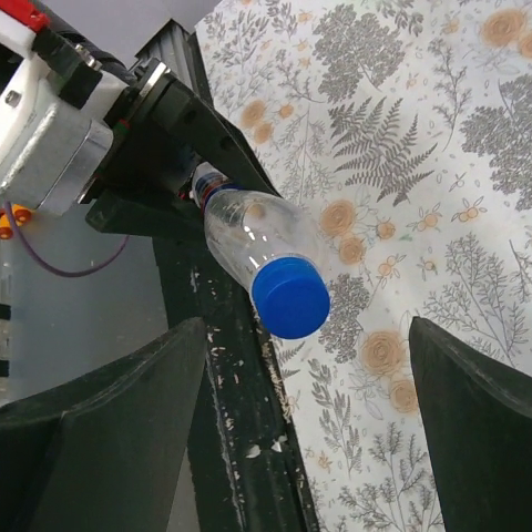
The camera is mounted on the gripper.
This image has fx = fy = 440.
Along the gripper's pointing direction, the blue cap lies ahead of the fingertips by 2.3 cm.
To bring the tool in line with the bottle, nudge it left.
In the pointing direction, the distance still to close between the jaws and the bottle is 5.9 cm.
